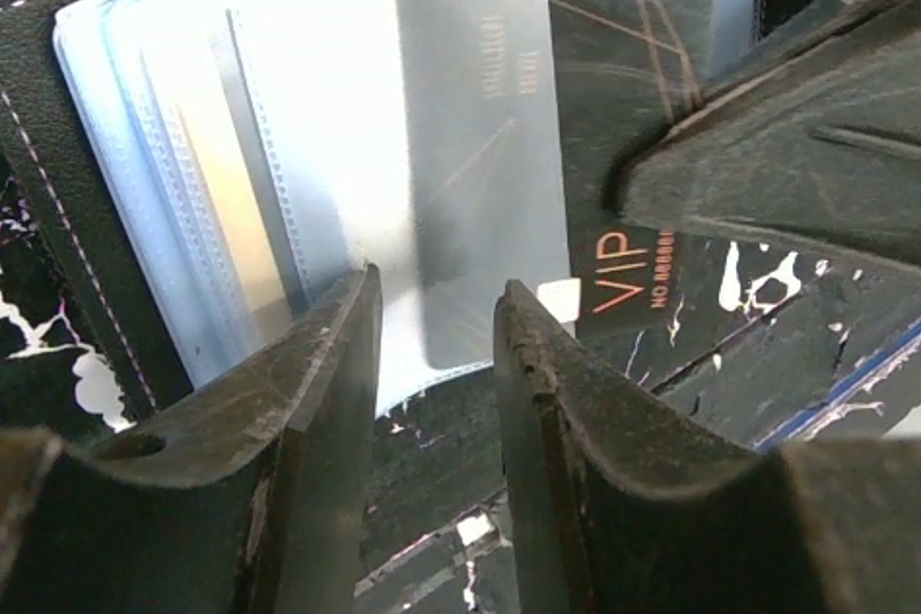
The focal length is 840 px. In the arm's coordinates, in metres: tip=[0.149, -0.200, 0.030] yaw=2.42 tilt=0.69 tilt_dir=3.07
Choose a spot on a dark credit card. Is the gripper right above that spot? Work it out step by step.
Dark credit card: pixel (607, 45)
Going straight down, the gripper lands at: (408, 269)
Error right in the picture ≈ 0.038 m
Error up in the picture ≈ 0.039 m
Picture right, in the arm's axes = (cos(yaw), sin(yaw)) = (cos(2.42), sin(2.42)) = (-0.751, 0.661)
Picture up, in the arm's axes = (-sin(yaw), cos(yaw)) = (-0.661, -0.751)
Move = error right * picture right + error up * picture up = 0.038 * (-0.751, 0.661) + 0.039 * (-0.661, -0.751) = (-0.054, -0.004) m
Target = tip + move = (0.149, -0.200) + (-0.054, -0.004) = (0.095, -0.204) m
Distance to move = sqrt((-0.054)^2 + (-0.004)^2) = 0.054 m
Lined up (within 0.02 m)? 0.054 >= 0.02, so no
